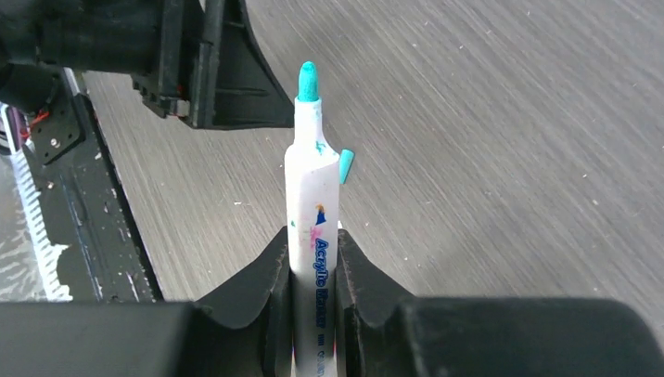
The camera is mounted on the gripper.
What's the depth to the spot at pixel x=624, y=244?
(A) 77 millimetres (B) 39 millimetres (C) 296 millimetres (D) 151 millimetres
(C)
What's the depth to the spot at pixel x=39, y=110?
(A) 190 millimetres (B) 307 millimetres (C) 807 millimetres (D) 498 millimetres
(D)
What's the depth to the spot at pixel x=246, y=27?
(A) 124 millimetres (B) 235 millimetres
(B)
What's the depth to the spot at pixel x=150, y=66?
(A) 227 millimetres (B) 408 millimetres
(A)
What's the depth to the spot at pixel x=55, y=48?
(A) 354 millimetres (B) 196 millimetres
(B)
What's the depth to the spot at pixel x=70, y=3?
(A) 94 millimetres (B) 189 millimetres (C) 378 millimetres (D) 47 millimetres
(B)
